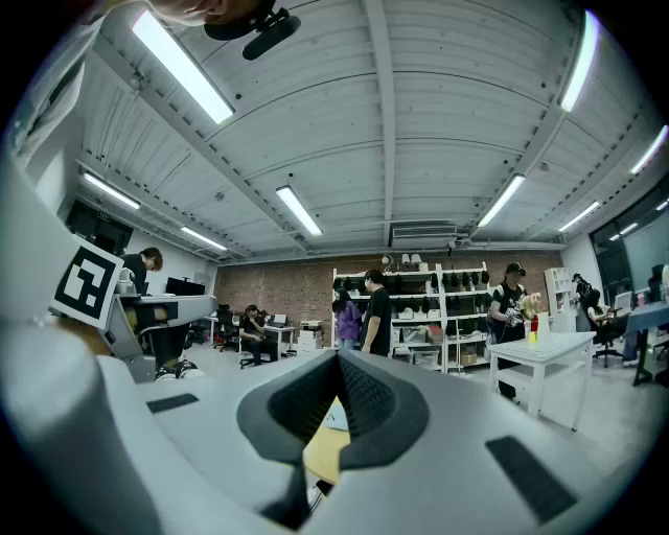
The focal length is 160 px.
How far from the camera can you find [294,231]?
118.69 inches

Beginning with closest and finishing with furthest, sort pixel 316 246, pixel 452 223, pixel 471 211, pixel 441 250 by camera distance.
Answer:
pixel 471 211
pixel 452 223
pixel 441 250
pixel 316 246

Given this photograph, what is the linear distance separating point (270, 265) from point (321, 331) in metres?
2.403

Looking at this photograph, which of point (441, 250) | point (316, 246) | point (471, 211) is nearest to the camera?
point (471, 211)

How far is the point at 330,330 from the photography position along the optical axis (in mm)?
3452

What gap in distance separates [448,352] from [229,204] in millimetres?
4797

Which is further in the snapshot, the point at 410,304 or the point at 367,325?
the point at 410,304

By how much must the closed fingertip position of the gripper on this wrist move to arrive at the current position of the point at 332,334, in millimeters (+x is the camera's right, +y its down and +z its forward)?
(-83, 1096, 2710)

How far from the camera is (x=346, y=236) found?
367.4cm

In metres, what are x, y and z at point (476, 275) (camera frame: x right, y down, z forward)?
(2.567, 0.046, 2.394)

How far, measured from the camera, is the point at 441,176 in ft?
5.889

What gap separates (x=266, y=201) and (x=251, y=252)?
264.8 cm

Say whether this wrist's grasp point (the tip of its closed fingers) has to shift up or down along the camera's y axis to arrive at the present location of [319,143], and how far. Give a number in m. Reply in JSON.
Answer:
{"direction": "up", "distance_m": 1.540}

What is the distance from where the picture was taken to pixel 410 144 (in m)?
1.445

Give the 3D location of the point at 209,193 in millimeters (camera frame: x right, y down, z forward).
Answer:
(-2208, -1364, 2122)

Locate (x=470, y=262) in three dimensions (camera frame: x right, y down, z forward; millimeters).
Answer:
(3090, -235, 3044)

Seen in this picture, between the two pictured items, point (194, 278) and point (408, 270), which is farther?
point (194, 278)

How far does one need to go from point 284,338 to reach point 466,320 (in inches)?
151.85

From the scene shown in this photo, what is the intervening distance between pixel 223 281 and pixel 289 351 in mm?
3569

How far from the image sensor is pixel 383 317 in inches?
58.26

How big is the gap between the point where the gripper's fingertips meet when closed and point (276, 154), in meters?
2.270

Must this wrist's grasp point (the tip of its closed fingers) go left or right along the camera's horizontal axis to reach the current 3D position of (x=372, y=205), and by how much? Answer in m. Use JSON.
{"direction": "right", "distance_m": 0.609}

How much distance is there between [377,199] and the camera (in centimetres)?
242.2

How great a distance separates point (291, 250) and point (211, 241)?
6.798 feet

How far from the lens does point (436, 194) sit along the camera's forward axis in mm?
2173

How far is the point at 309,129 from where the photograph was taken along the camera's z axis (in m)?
1.335

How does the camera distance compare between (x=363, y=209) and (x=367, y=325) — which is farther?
(x=363, y=209)
